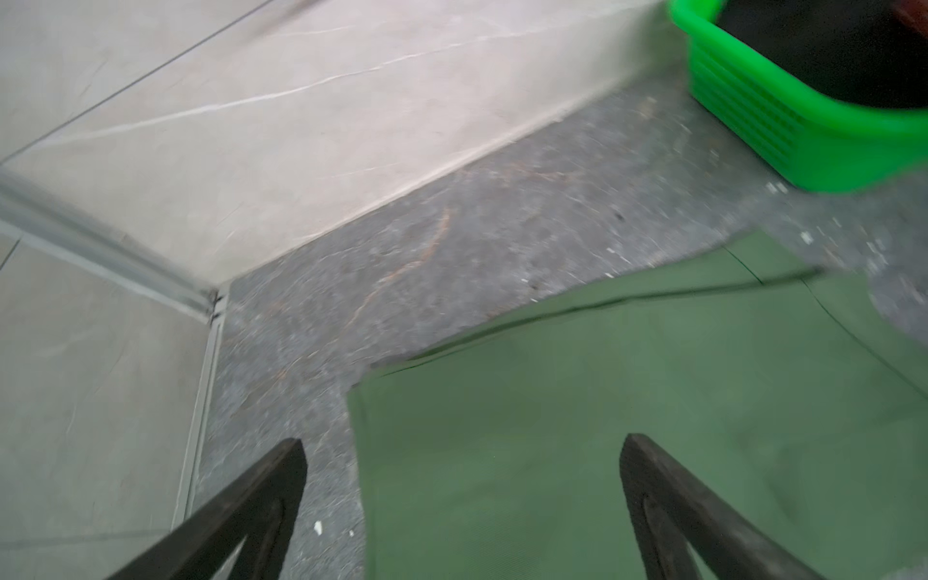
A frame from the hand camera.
Could you tell me how far to the left or right the green basket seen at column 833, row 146 is from the fingers in m? Just the number. Use signs: + is right. Answer: 0.263
Along the viewing direction, how far away is the green basket in m? Just the number. Answer: 0.231
Up or down relative to the camera picture to get the arm pointing at the green basket? Answer: up
